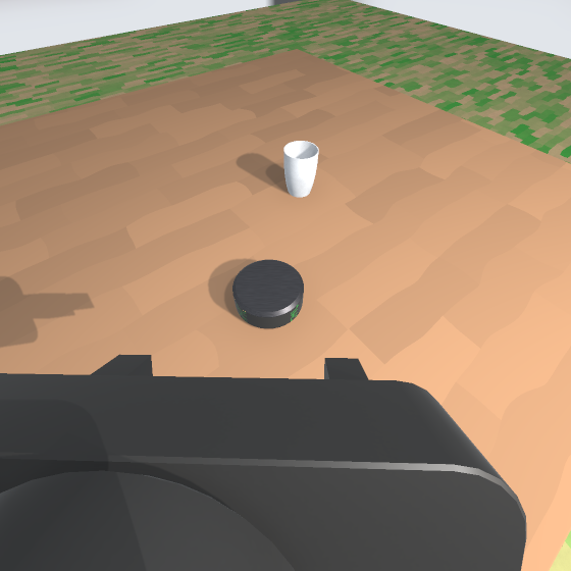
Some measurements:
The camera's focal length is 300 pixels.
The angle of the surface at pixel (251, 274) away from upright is 90°.
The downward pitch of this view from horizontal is 54°.
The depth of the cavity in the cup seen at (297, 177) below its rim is 2.8in.
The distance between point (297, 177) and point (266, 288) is 8.4in.
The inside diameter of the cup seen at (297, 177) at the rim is 2.0in.
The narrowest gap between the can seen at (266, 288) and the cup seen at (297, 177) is 6.5in.
